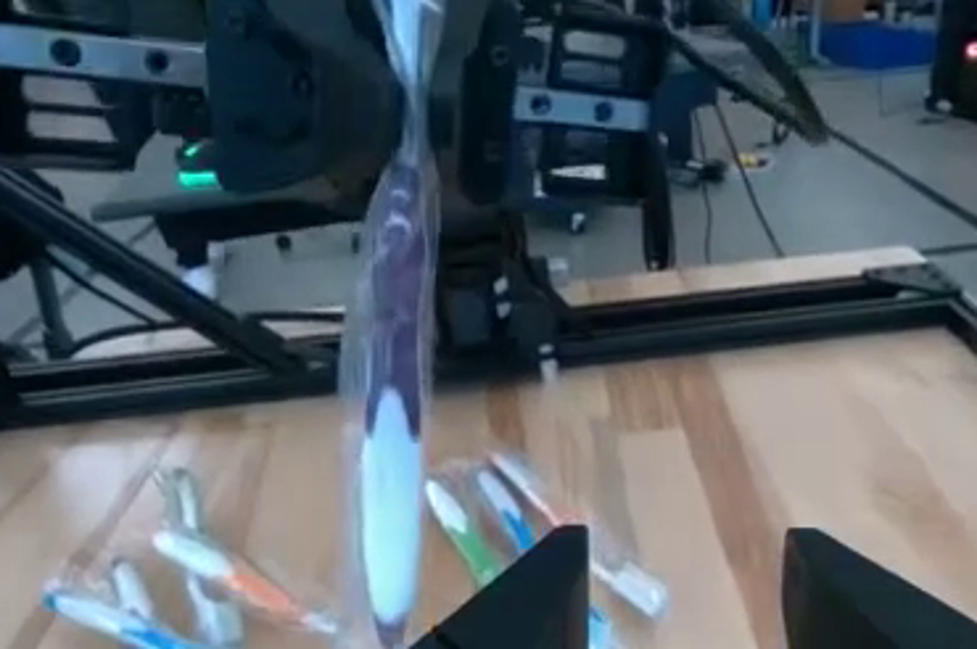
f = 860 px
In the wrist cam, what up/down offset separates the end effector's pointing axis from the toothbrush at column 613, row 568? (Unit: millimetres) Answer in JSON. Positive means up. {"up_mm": -174}
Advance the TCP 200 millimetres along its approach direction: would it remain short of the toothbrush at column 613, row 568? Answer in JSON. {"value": true}
